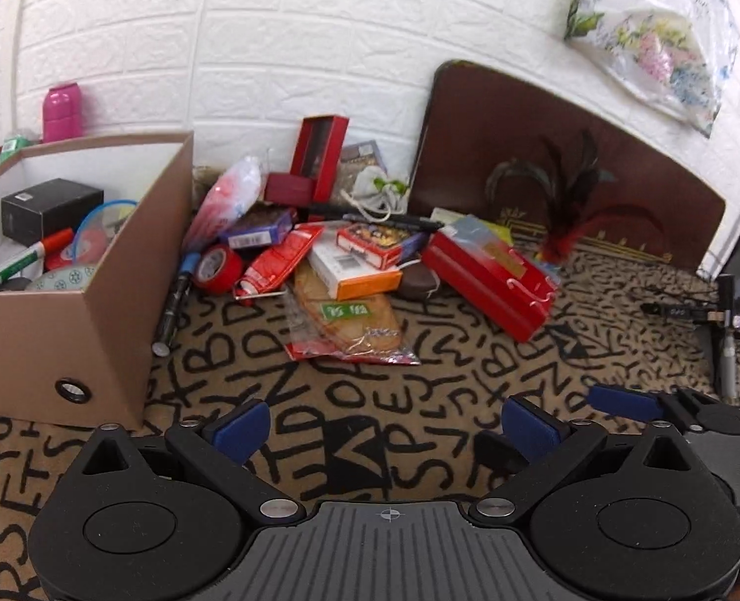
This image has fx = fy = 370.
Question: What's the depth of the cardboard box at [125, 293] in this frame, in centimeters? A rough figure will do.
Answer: 19 centimeters

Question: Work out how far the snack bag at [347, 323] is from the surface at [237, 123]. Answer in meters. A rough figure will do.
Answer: 0.33 meters

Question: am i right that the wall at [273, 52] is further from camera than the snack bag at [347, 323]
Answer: yes

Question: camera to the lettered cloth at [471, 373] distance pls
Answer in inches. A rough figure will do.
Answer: 12 inches

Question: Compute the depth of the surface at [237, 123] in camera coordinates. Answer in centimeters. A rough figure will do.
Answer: 43 centimeters

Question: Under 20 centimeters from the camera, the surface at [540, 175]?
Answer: no

